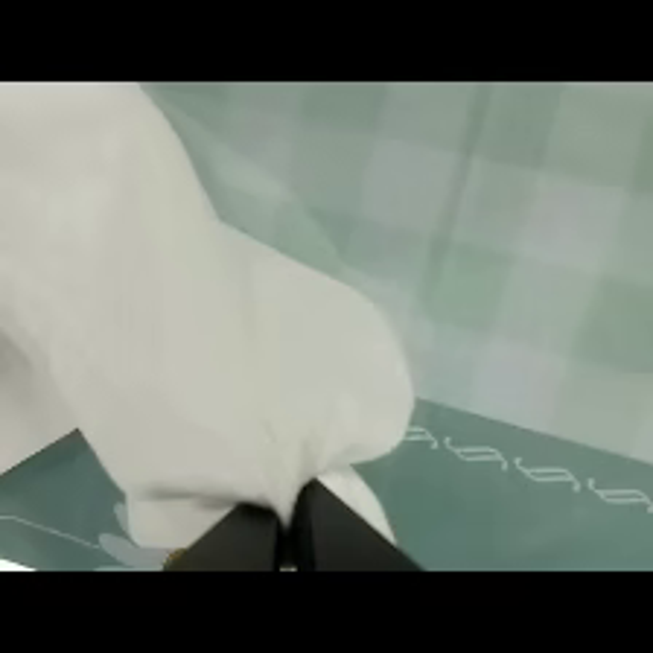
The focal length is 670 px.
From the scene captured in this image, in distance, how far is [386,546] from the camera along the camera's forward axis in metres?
0.143

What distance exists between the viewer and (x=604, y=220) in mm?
314

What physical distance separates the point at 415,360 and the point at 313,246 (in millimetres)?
78

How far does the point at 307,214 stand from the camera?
341 millimetres

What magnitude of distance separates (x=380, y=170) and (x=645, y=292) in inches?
5.41

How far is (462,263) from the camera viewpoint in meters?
0.328

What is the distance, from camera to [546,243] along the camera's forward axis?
0.320m

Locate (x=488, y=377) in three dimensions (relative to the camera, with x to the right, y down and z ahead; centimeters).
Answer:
(10.2, 0.7, 33.1)

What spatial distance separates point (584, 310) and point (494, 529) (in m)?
0.117

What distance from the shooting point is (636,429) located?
319 millimetres

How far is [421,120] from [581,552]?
0.226m

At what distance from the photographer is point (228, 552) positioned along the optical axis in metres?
0.139

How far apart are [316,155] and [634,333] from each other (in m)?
0.175

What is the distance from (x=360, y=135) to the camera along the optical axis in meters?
0.334

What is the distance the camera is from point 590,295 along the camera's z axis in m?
0.317

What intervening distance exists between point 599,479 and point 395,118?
20.3 centimetres

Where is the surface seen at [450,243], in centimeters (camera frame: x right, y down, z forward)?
(8.2, -5.9, 32.8)

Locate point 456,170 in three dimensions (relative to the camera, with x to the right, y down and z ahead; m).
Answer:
(0.084, -0.094, 0.326)
